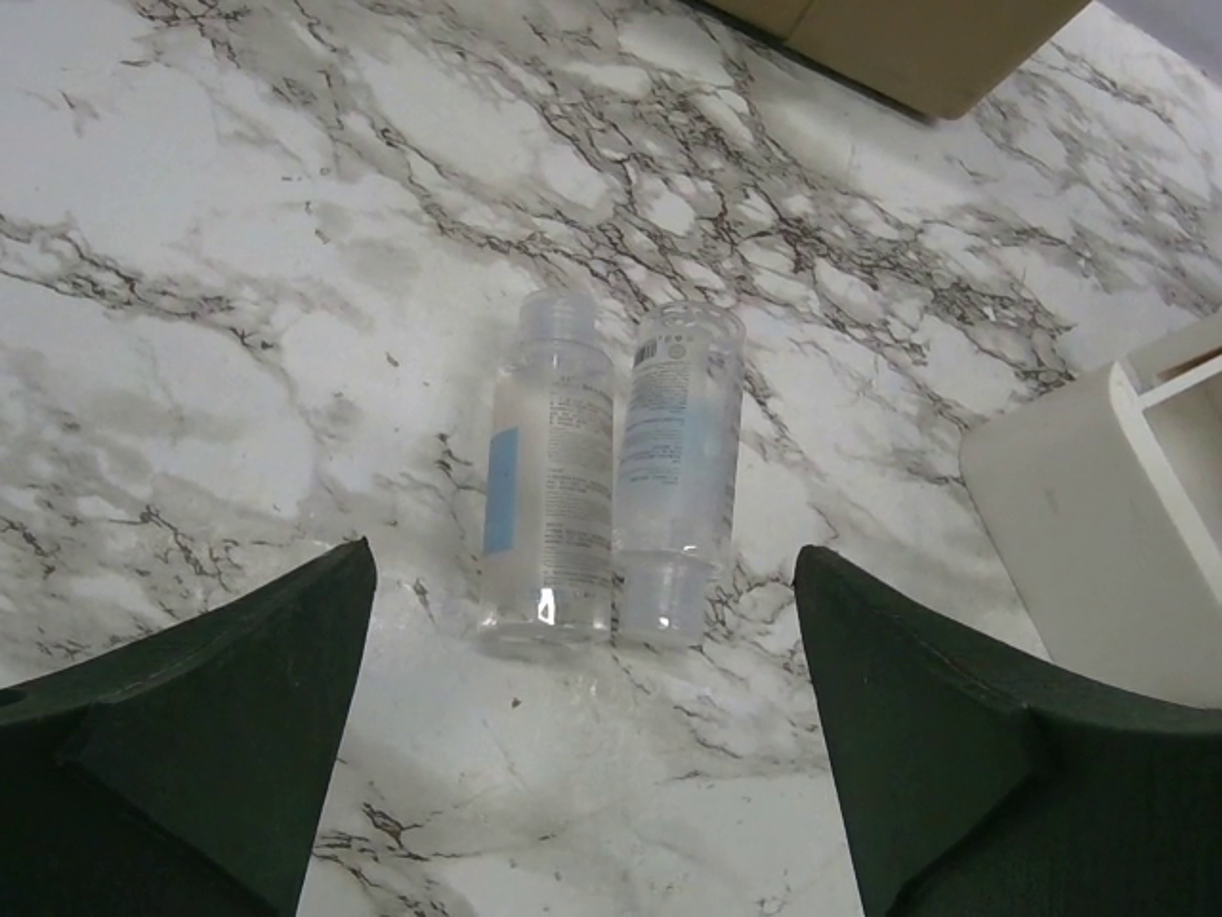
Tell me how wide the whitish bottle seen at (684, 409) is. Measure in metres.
0.038 m

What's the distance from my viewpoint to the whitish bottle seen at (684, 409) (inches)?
9.9 in

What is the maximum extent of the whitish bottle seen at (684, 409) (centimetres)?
11.9 cm

